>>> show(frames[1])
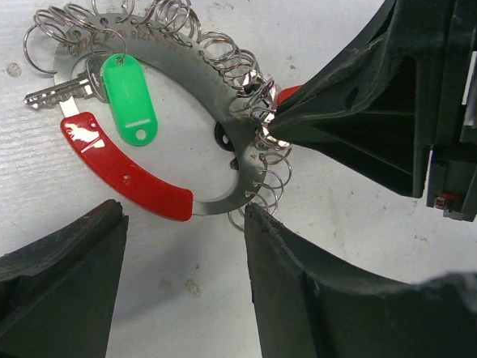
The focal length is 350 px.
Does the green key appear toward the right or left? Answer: left
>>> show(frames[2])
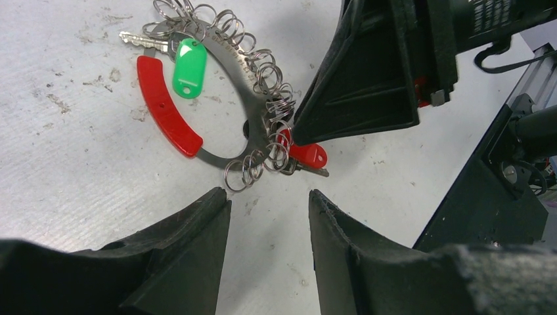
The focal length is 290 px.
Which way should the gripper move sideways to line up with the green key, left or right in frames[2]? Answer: left
